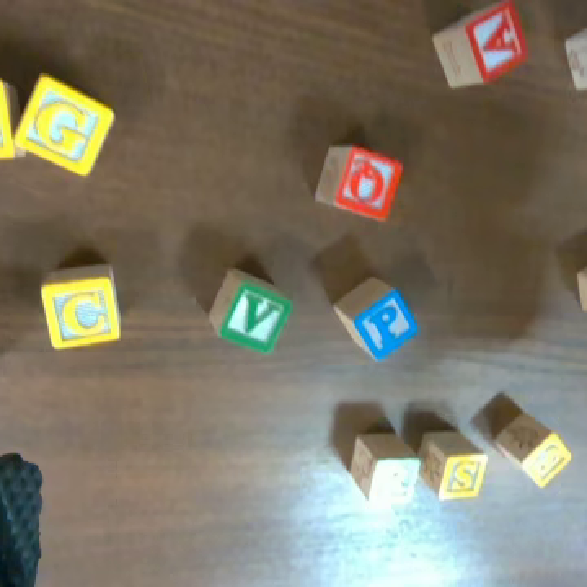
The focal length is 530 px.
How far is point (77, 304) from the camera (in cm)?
23.9
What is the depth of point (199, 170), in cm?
27.0
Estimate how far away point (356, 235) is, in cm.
30.5
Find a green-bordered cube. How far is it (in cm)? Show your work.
Location: (251, 310)
Opposite edges: (217, 298), (283, 327)
Size in the image = √((283 - 217)² + (327 - 298)²) = 72 px
Physical size ≈ 3.7 cm
Distance = focal length × physical size / size in the image = 530 × 3.7 / 72 = 27.2 cm
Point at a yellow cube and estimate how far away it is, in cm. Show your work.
Location: (66, 121)
Opposite edges: (48, 161), (79, 92)
Size in the image = √((79 - 48)² + (161 - 92)²) = 76 px
Physical size ≈ 3.1 cm
Distance = focal length × physical size / size in the image = 530 × 3.1 / 76 = 21.6 cm
